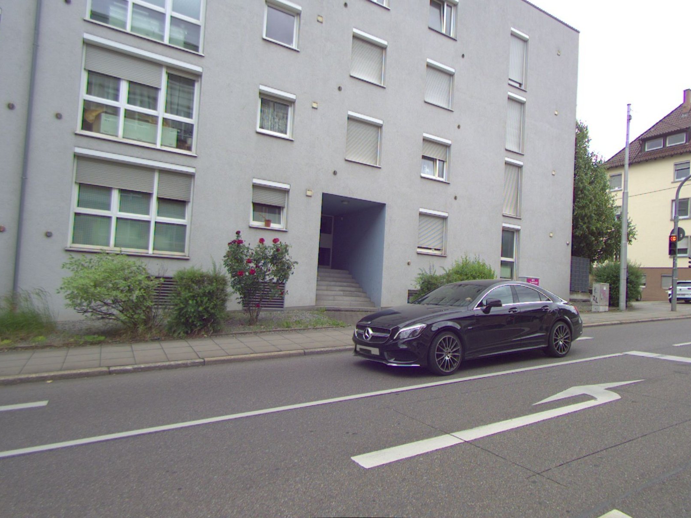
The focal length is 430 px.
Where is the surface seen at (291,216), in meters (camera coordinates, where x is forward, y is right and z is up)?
(13.29, -1.66, 1.29)

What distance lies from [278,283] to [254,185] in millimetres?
2940

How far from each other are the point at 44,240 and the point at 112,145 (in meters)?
2.73

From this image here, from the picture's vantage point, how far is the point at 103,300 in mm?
9187

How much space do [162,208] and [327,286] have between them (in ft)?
19.8

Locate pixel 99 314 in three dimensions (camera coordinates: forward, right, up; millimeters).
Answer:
(9218, -5205, -1140)

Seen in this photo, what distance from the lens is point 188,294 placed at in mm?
9349

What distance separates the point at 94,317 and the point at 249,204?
5886 mm

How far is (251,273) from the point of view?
10815 millimetres

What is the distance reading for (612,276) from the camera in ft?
59.4

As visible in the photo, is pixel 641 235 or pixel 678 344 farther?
pixel 641 235

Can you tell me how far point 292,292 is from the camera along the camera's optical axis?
13.3m

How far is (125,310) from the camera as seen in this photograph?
899 centimetres

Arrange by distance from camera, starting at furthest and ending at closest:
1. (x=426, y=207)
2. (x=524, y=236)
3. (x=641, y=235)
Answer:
(x=641, y=235) → (x=524, y=236) → (x=426, y=207)

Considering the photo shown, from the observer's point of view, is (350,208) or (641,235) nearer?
(350,208)

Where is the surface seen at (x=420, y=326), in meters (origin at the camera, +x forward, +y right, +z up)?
(6.91, 1.23, -1.06)

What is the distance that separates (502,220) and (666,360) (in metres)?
11.3

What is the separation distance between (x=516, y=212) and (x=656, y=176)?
24544 millimetres

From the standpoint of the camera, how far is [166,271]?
11.6 metres

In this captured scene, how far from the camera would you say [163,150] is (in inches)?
455

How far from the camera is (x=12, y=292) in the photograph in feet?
28.3

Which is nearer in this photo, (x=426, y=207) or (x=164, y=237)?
(x=164, y=237)

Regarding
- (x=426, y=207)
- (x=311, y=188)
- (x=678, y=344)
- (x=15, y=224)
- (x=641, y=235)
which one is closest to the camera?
(x=678, y=344)
